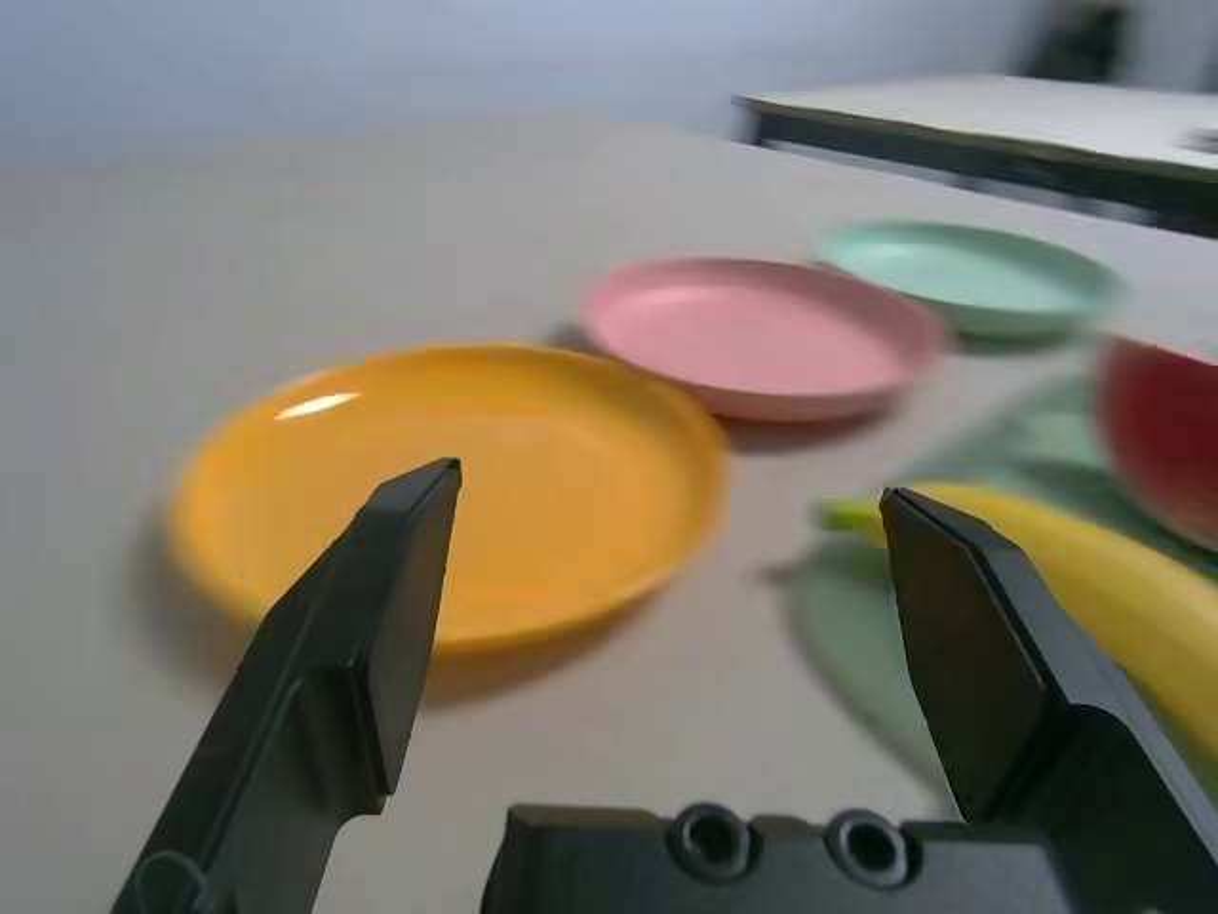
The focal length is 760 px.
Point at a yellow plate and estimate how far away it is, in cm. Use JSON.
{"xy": [594, 471], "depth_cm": 32.6}
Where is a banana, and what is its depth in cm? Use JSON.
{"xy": [1148, 608], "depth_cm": 21.5}
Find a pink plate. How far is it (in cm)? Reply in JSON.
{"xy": [771, 341], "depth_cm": 43.1}
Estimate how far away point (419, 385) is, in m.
0.366
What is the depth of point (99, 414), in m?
0.361
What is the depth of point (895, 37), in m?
1.441
